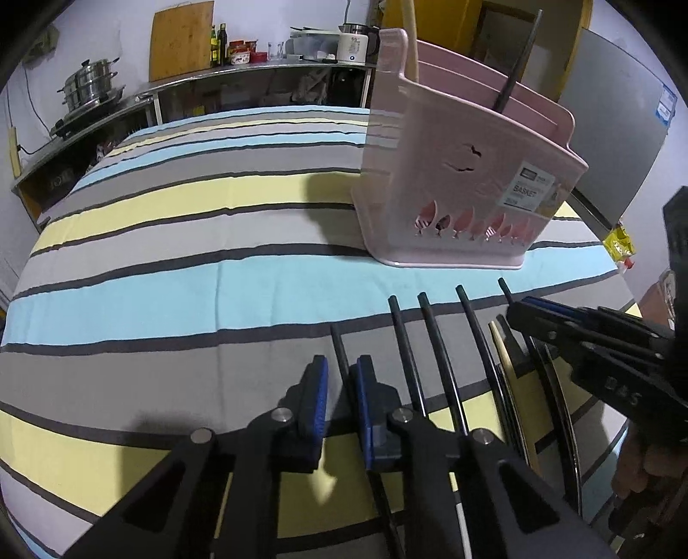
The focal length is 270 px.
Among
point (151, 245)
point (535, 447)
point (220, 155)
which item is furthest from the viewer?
point (220, 155)

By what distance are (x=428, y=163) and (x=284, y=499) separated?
6.58 inches

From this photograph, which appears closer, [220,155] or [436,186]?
[436,186]

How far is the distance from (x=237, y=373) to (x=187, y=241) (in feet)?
0.327

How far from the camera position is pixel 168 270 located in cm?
13.9

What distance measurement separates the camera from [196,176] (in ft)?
0.652

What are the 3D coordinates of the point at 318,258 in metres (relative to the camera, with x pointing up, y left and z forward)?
(0.022, 0.013, 0.159)

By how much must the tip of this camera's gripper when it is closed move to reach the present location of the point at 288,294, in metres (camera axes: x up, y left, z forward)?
(0.035, 0.028, 0.011)

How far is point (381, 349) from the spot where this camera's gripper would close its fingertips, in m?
0.022

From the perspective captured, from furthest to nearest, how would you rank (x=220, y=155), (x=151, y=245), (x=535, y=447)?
(x=220, y=155) > (x=151, y=245) > (x=535, y=447)

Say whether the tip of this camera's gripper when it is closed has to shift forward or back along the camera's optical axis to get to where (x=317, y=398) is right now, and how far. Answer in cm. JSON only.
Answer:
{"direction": "back", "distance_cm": 4.3}

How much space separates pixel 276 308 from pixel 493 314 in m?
0.136

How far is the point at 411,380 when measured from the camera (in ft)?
0.404

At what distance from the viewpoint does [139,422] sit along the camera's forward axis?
3.53 inches

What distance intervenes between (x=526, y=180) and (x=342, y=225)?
5.02 inches

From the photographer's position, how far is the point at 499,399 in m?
0.121

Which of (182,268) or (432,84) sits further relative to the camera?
(182,268)

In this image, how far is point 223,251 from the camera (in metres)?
0.152

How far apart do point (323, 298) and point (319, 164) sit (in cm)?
15.1

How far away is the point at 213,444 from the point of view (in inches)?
2.44

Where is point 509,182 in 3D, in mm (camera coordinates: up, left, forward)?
(65, -98, 120)

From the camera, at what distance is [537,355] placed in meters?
0.140

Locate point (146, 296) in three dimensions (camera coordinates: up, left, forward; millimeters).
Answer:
(-1, 116, 127)

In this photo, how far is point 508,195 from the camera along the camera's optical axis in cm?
12.8

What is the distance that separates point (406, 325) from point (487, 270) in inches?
3.56

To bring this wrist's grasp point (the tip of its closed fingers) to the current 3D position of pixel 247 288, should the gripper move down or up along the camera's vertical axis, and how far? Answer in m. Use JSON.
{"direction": "up", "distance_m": 0.039}

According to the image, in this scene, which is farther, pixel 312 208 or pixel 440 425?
pixel 312 208
